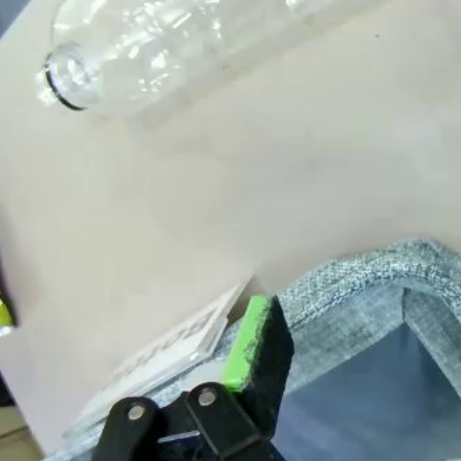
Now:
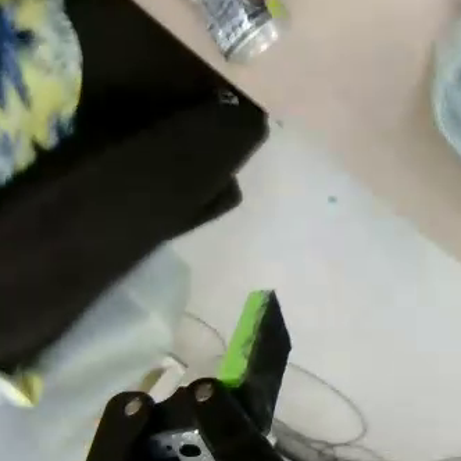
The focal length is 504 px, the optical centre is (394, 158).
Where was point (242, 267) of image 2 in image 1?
hidden
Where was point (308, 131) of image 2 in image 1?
[26, 411]
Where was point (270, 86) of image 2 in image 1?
[6, 360]
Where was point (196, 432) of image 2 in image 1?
on the gripper
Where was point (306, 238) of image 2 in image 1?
hidden
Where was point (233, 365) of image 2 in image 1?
on the gripper
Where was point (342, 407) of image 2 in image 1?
out of view
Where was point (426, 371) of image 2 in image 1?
out of view
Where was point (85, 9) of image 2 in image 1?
out of view
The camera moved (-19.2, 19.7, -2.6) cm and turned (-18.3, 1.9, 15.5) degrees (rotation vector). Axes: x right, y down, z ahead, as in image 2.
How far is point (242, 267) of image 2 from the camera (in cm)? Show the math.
In image 1: hidden, so can't triangulate
Estimated depth ≈ 144.1 cm
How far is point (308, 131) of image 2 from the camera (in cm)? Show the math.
In image 1: (26, 411)
Lens distortion: too large to triangulate
Estimated depth ≈ 36.8 cm
